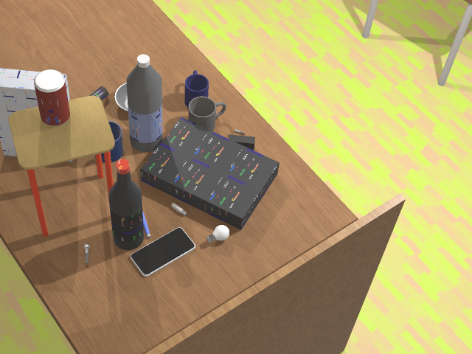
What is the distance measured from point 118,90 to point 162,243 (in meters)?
0.500

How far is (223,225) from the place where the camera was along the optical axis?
2049mm

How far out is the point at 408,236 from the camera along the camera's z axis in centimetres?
287.8

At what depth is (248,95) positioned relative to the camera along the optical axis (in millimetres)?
3215

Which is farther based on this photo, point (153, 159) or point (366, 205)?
point (366, 205)

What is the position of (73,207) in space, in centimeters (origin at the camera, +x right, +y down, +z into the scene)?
(-41.2, 7.8, 209.0)

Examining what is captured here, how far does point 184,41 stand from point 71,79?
14.07 inches

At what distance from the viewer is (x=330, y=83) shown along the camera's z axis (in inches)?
129.14

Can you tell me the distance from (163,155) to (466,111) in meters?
1.562

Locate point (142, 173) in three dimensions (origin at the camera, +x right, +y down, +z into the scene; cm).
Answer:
(-24.0, -0.9, 212.1)

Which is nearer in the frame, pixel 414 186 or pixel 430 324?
pixel 430 324

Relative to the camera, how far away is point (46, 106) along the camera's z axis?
1.802 meters

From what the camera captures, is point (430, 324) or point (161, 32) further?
point (430, 324)

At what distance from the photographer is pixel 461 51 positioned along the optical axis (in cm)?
343.6

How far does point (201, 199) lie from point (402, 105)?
4.670ft

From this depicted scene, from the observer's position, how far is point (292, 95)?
3.230 m

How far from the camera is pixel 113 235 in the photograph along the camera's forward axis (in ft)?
6.618

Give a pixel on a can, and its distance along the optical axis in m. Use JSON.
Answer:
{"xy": [51, 97], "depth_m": 1.779}
